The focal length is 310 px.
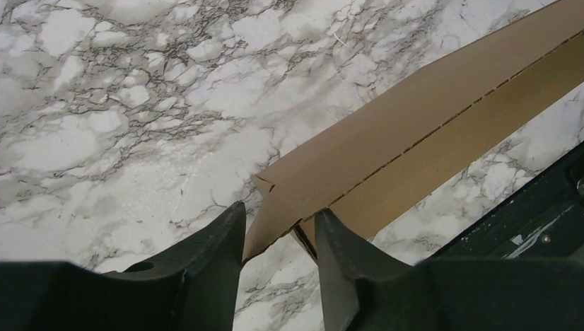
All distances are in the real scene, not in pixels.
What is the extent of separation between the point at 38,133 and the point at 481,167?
53.7 centimetres

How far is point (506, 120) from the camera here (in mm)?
210

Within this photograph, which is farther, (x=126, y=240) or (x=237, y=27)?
(x=237, y=27)

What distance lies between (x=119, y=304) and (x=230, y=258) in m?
0.06

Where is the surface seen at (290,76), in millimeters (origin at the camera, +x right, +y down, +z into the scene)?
(-2, -107, 370)

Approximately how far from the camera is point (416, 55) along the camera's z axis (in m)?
0.40

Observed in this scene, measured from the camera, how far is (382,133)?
183 millimetres

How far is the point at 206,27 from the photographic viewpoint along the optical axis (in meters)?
0.35

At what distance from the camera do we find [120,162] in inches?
13.19

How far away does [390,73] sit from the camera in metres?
0.39

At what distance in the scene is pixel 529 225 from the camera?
1.393 feet

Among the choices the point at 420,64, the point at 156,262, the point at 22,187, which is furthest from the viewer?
the point at 420,64

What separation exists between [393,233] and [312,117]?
18.0 cm

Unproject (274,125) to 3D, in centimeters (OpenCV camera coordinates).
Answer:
(-2.1, -4.7, 36.6)

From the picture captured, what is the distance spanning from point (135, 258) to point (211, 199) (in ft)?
0.34

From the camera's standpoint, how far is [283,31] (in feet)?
1.21

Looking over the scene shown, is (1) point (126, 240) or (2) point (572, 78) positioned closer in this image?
(2) point (572, 78)

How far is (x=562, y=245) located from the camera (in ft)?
1.42

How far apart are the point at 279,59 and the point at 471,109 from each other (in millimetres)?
232

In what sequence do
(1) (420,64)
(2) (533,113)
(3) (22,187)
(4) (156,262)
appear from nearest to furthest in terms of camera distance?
1. (4) (156,262)
2. (2) (533,113)
3. (3) (22,187)
4. (1) (420,64)

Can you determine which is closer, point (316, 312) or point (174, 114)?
point (174, 114)

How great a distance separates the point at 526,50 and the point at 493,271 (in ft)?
0.72

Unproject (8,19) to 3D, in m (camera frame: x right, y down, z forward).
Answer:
(-0.293, -0.150, 0.318)
